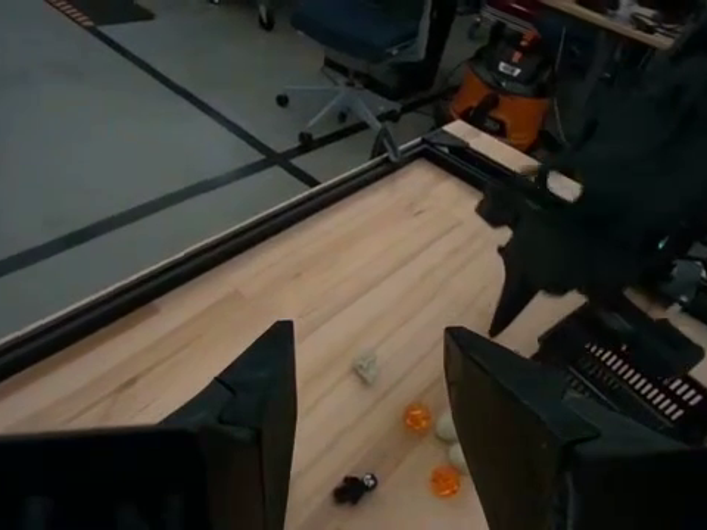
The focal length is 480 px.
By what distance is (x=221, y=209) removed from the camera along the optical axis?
1937 millimetres

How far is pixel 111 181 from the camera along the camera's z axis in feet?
6.290

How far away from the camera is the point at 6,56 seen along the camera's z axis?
2467mm

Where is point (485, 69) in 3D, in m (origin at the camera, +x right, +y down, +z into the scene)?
(0.692, -1.026, 2.509)

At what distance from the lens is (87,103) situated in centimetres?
229.8

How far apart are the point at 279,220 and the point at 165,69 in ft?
8.508

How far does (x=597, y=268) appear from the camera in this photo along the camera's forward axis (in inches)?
11.22

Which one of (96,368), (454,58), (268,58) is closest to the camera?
(96,368)

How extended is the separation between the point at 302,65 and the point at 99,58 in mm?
1213

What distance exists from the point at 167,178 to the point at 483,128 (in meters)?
1.635

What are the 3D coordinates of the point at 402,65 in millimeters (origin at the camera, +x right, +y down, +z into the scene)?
(297, -1203, 2880)

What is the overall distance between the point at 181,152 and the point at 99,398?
1973mm

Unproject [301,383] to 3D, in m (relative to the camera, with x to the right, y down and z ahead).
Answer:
(-0.048, 0.109, 0.436)

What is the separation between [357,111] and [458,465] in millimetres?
2450

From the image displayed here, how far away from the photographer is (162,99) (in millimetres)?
2484

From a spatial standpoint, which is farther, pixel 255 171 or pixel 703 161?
pixel 255 171

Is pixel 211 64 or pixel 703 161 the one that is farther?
pixel 211 64

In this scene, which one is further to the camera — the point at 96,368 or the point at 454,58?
the point at 454,58

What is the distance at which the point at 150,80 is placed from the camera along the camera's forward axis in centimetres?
260.3

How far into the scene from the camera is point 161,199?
1.907 m

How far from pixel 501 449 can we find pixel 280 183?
7.028 ft

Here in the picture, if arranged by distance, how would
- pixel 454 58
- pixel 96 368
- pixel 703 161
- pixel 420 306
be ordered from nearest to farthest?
pixel 703 161 → pixel 96 368 → pixel 420 306 → pixel 454 58

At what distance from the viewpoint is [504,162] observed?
82.5 centimetres
